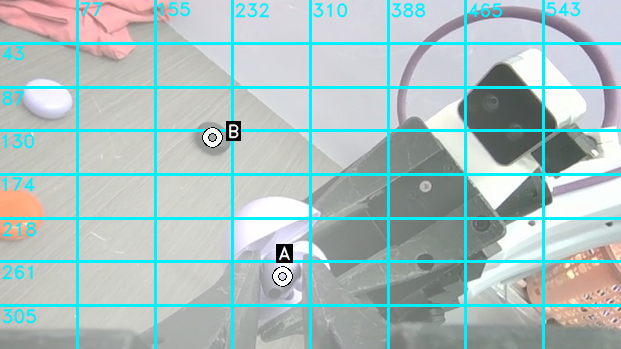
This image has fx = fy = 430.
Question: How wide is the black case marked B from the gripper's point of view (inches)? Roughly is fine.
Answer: 2 inches

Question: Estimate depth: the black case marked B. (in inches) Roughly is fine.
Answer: 22 inches

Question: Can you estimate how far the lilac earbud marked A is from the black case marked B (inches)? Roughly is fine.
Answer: 17 inches

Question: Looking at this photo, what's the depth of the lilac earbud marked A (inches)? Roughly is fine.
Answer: 6 inches

